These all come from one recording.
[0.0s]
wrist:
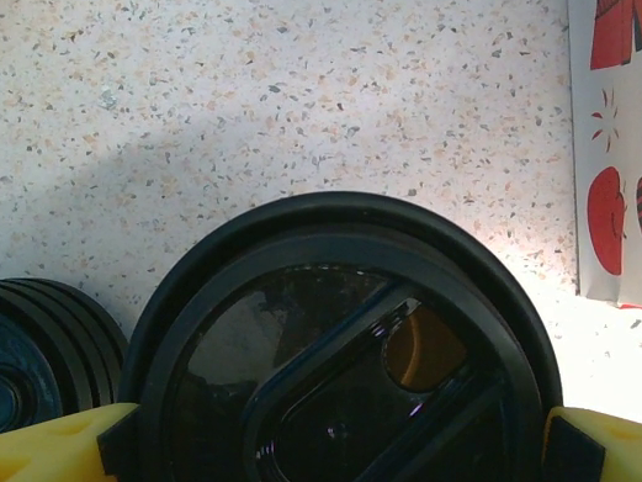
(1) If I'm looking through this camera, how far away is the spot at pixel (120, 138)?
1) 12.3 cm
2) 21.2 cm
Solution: 2)
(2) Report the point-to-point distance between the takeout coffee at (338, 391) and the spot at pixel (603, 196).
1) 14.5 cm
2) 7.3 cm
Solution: 1)
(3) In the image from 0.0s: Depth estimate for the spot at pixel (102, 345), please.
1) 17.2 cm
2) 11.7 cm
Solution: 1)
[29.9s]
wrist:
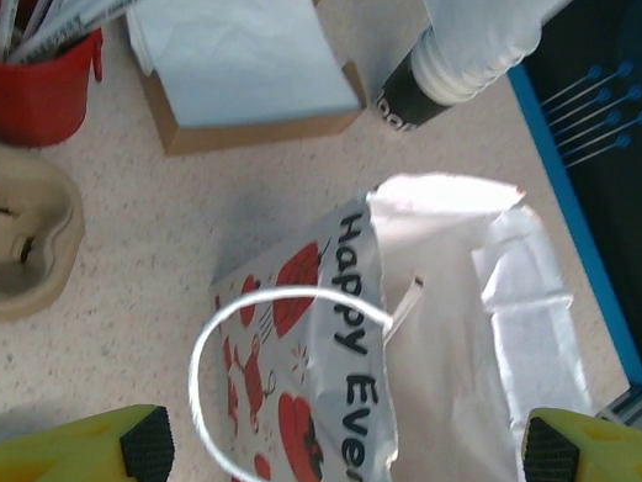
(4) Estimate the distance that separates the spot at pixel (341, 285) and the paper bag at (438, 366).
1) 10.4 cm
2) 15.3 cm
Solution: 2)
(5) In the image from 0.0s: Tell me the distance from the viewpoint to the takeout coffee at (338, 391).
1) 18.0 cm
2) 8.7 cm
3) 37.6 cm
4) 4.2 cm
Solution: 2)
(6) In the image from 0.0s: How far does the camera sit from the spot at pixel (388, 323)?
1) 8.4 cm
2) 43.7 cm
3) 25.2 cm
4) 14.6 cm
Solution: 1)
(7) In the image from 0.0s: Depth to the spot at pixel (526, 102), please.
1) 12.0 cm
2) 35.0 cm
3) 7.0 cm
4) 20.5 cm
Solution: 4)
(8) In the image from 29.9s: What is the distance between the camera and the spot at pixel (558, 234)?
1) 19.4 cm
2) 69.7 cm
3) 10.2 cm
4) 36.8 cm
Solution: 2)
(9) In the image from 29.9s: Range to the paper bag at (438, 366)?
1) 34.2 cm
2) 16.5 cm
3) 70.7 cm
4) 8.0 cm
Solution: 1)
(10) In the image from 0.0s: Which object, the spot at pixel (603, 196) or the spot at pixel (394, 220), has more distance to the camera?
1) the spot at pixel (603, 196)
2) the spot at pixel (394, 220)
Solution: 1)
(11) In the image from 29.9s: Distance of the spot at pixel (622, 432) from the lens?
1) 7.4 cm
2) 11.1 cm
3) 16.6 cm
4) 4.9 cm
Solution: 1)
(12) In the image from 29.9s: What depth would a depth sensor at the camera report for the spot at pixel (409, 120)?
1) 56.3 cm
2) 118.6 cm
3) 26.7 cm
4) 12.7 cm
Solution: 1)
